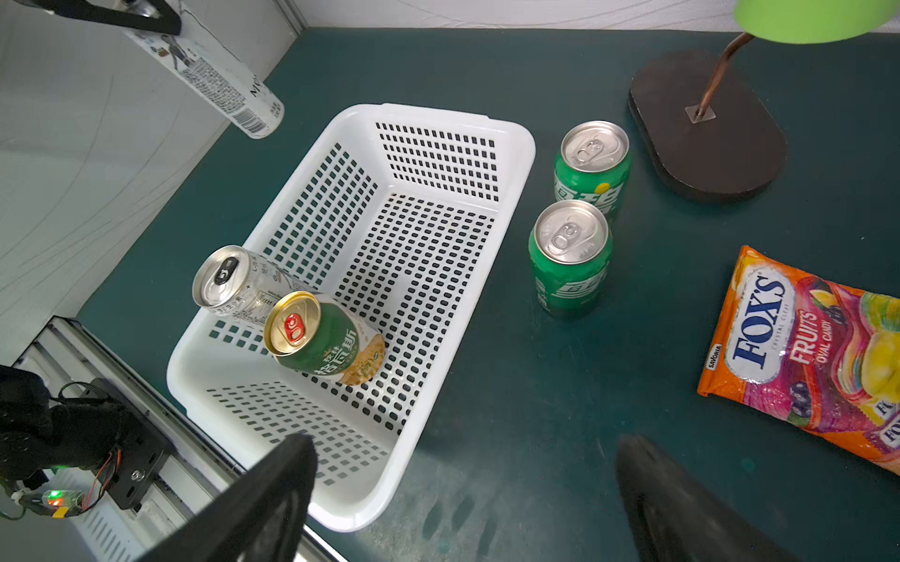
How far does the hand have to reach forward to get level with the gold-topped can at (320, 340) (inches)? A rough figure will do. Looks like 6 inches.
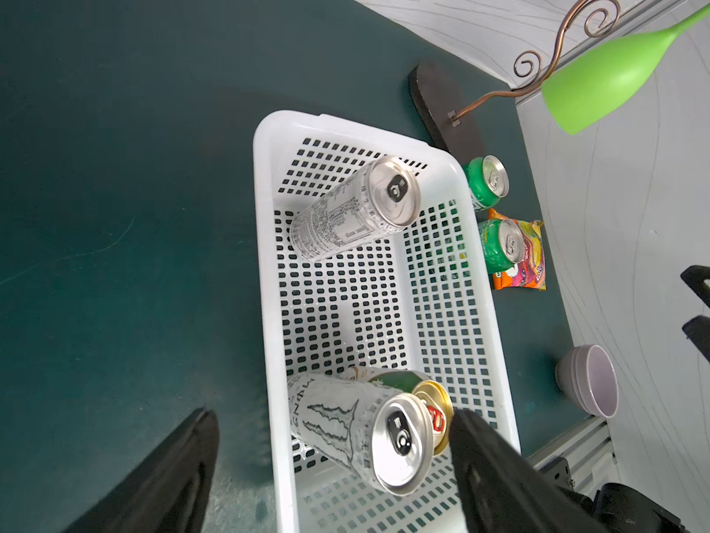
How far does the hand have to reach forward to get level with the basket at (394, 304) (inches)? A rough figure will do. Looks like 10 inches.
